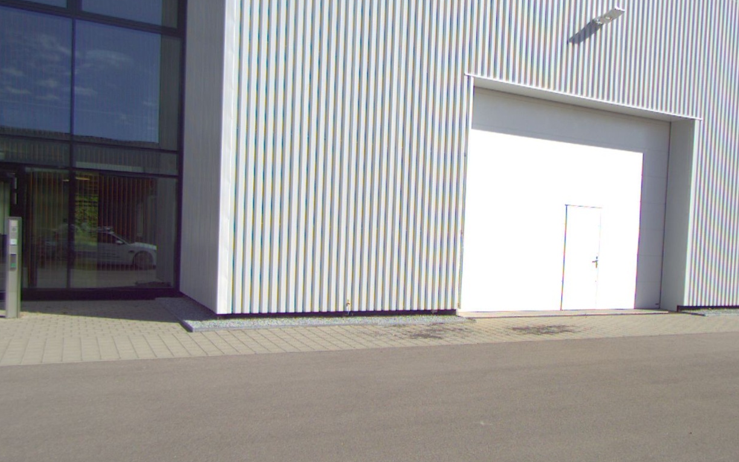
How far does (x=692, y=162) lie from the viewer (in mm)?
14324

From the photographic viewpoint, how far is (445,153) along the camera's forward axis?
1114 centimetres

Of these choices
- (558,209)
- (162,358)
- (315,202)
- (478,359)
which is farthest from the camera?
(558,209)

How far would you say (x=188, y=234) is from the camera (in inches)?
456

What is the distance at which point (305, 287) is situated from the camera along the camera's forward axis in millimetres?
9884

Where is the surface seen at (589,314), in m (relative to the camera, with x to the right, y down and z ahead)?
(4.48, 1.65, 12.13)

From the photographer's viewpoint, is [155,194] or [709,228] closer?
[155,194]

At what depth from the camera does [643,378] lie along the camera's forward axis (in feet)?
23.1

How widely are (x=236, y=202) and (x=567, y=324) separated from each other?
6211 mm

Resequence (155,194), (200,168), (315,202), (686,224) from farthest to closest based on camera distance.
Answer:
1. (686,224)
2. (155,194)
3. (200,168)
4. (315,202)

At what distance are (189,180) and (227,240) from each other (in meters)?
2.75

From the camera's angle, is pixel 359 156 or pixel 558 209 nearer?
pixel 359 156

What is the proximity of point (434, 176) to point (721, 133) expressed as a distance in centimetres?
832

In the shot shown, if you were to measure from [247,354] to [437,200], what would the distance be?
5.19m

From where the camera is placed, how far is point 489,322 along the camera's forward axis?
34.4 feet

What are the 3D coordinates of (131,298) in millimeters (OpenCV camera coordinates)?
(-4789, 1296, 11823)

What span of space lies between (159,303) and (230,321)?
2.77 m

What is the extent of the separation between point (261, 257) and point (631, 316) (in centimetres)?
775

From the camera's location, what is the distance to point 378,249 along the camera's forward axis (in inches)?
414

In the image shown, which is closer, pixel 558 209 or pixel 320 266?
pixel 320 266

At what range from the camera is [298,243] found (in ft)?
32.3

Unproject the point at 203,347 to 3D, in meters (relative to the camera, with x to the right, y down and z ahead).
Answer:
(-2.09, 1.40, 7.35)

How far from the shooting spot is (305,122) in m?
9.90
